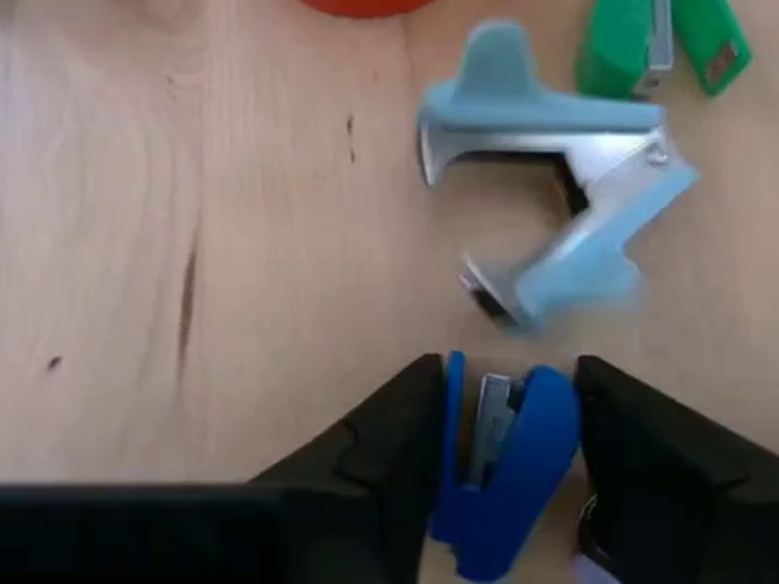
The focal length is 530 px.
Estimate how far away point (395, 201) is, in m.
0.112
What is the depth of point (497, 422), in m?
0.093
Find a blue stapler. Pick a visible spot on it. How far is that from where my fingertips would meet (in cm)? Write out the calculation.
Where the fingertips would meet: at (516, 381), depth: about 10.9 cm
Blue stapler: at (494, 492), depth: about 9.0 cm
Ahead = object depth - fingertip depth = 9.0 - 10.9 = -1.9 cm
Right of the fingertips: about -0.6 cm
Down from the fingertips: about 1.6 cm
Distance = sqrt(ahead^2 + right^2 + down^2) = sqrt((-1.9)^2 + (-0.6)^2 + 1.6^2) = 2.6 cm
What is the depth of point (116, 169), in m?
0.114
